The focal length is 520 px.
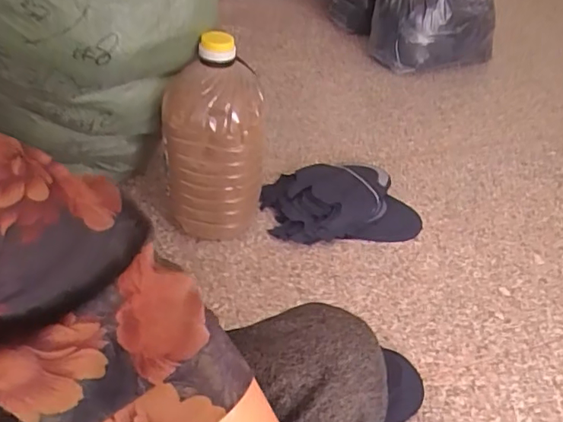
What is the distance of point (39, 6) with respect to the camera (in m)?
0.820

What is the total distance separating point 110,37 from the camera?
2.654 feet

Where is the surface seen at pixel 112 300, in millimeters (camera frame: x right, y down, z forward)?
(-83, 45, 269)

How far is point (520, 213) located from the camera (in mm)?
1101

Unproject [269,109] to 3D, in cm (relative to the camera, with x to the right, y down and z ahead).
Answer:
(-2.6, -24.8, 127.2)

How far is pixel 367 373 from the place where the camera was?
1.307 feet

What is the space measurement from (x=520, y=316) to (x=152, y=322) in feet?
2.750

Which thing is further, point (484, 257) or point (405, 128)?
point (405, 128)

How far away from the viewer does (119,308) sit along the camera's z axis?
0.277 meters

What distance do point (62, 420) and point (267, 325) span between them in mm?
166

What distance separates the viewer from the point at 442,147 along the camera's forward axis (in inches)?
47.99

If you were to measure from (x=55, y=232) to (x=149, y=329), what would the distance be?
70 millimetres

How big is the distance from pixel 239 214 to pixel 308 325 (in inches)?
24.59

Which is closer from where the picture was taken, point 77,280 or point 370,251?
point 77,280

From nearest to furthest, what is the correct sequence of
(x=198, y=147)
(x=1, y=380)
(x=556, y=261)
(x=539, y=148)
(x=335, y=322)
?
(x=1, y=380), (x=335, y=322), (x=198, y=147), (x=556, y=261), (x=539, y=148)

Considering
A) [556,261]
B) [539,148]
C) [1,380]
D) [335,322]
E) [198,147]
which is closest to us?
[1,380]

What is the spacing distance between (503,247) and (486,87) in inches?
21.45

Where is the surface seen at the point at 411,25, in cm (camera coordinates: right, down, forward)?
(33.5, -47.8, 130.5)

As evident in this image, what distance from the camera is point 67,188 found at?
0.912 ft

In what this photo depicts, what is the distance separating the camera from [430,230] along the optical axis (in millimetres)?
1066

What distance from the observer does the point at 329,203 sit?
1047mm

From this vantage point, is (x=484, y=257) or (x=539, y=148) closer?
(x=484, y=257)

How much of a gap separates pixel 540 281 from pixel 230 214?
2.056 feet
